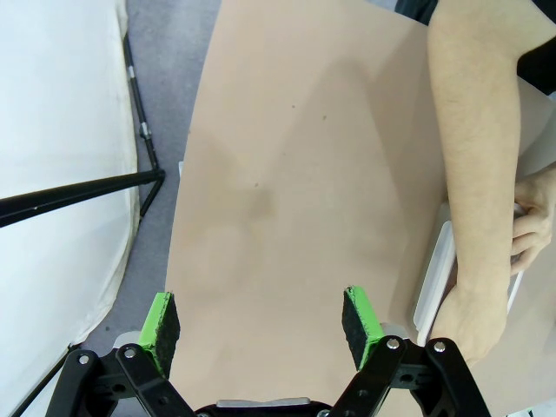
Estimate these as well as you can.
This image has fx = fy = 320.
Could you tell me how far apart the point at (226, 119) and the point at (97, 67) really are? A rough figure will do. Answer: Approximately 0.90 m.
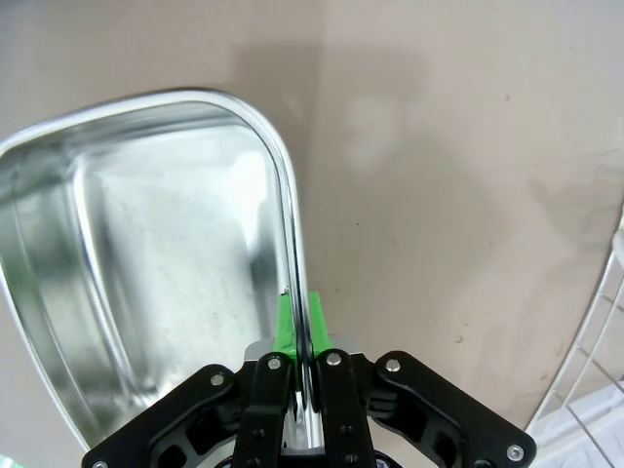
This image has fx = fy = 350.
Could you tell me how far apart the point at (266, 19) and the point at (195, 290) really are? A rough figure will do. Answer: Approximately 0.13 m.
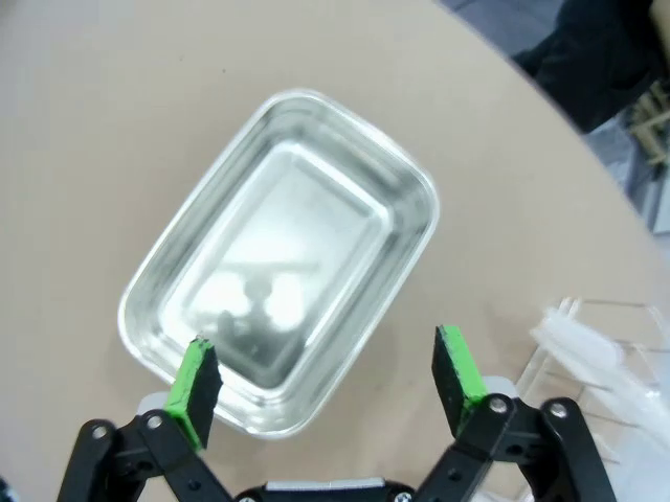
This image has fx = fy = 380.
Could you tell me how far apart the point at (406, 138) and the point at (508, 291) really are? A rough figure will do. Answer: Approximately 0.15 m.
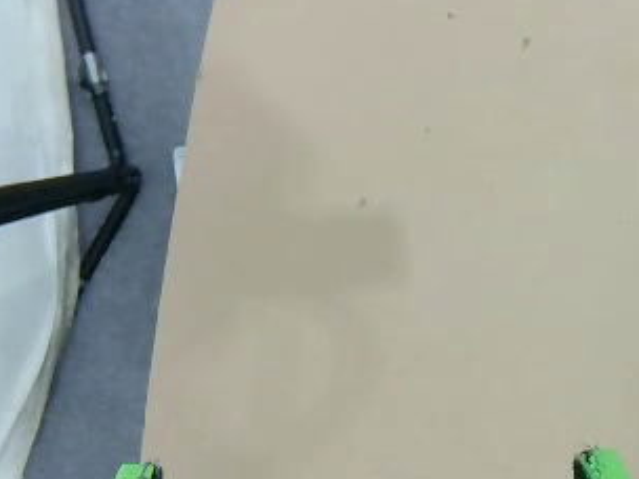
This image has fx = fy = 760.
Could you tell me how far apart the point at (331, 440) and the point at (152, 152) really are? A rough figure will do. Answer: Approximately 0.92 m.
